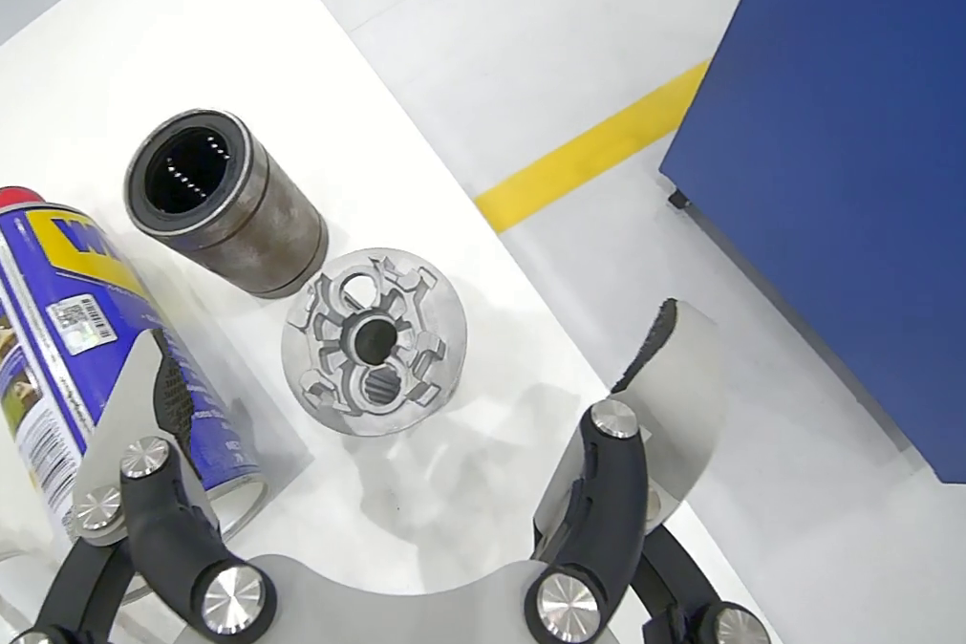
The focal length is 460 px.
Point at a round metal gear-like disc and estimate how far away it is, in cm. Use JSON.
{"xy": [373, 335], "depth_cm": 14.8}
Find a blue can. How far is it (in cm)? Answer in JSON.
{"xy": [54, 304], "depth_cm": 16.4}
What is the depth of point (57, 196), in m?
0.27
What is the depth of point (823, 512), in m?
0.72
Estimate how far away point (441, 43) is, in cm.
117.4
